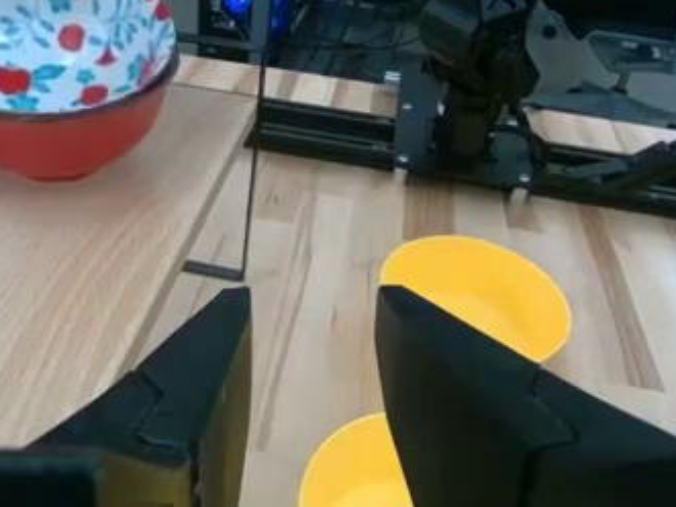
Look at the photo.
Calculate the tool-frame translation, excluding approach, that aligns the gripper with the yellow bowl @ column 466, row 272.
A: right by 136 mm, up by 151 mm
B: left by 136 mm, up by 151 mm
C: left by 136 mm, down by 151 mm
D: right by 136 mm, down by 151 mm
D
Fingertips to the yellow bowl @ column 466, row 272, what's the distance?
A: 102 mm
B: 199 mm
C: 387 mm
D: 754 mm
C
